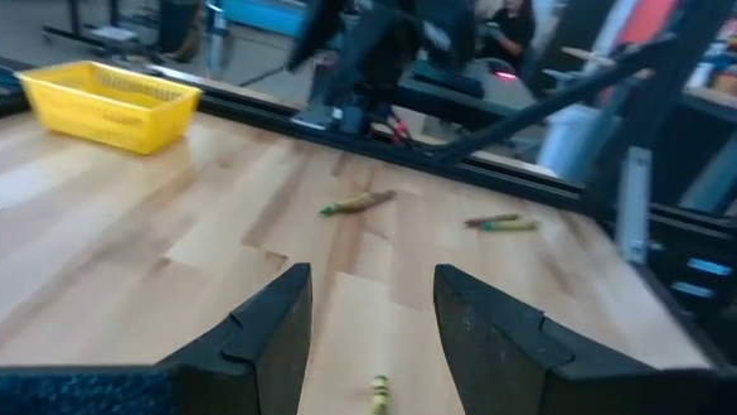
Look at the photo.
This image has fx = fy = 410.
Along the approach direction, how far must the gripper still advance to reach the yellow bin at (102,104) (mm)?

325

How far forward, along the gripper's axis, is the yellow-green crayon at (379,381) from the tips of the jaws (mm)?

98

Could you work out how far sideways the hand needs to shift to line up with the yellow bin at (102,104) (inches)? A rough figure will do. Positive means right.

-10

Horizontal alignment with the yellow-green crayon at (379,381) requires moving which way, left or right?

right

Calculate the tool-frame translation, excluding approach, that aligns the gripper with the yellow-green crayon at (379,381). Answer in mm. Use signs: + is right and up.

15, -124

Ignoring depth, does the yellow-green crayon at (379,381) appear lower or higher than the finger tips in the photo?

lower

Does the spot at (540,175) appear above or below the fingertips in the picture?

above

